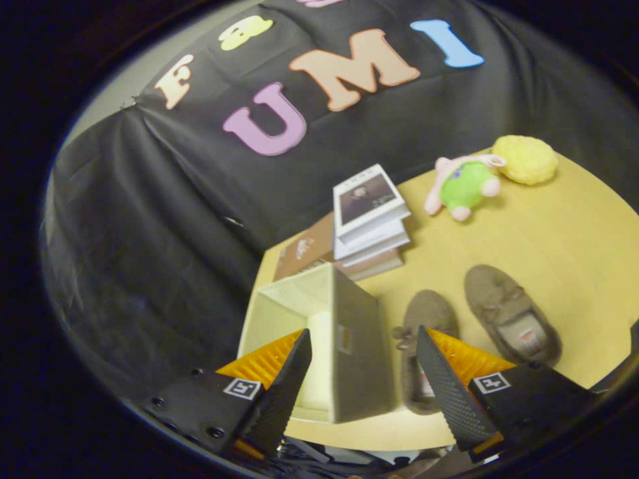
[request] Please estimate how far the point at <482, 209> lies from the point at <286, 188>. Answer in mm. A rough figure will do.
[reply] 793 millimetres
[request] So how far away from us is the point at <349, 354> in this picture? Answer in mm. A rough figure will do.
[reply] 224 millimetres
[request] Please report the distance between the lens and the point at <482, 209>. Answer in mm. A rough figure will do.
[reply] 404 millimetres
